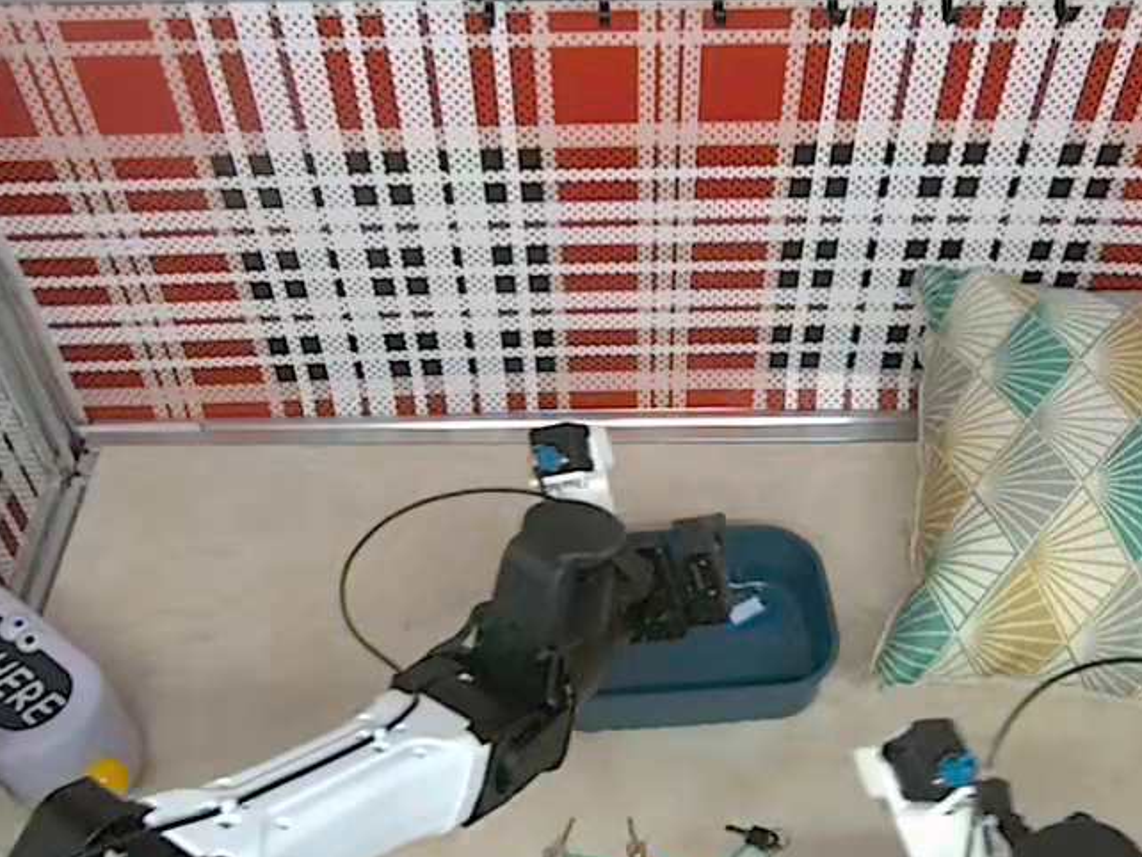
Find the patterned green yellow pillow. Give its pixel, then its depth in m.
(1080, 507), 0.968 m
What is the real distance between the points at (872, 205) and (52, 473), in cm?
81.3
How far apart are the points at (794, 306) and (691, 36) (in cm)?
29.9
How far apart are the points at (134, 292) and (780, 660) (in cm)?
66.4
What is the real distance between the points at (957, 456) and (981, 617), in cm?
14.8
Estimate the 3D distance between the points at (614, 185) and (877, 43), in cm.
24.0
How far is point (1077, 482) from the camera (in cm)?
97.6
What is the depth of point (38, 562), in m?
1.20
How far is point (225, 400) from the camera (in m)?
1.28
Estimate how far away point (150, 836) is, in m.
0.50
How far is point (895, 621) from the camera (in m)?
1.00
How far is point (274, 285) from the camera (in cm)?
117.4
